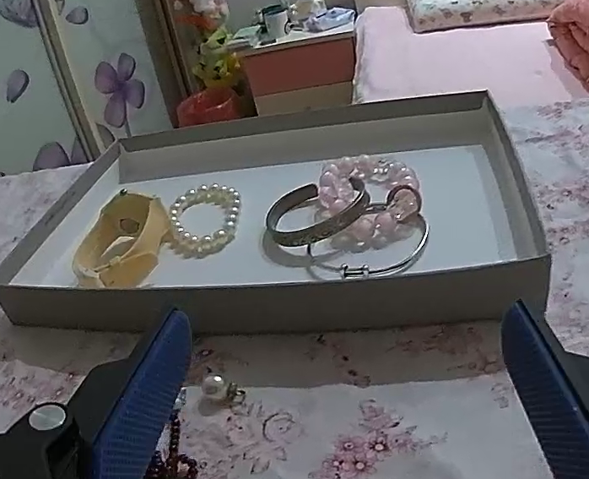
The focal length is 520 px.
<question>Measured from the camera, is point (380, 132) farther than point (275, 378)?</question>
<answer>Yes</answer>
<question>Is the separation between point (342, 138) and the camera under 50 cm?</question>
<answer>Yes</answer>
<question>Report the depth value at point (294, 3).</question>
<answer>About 203.9 cm</answer>
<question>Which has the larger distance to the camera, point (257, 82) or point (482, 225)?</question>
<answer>Point (257, 82)</answer>
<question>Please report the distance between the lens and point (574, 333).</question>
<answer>About 21.0 cm</answer>
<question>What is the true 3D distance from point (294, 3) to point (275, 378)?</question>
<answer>About 208.4 cm</answer>
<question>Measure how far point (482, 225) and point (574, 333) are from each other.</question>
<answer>About 9.7 cm</answer>
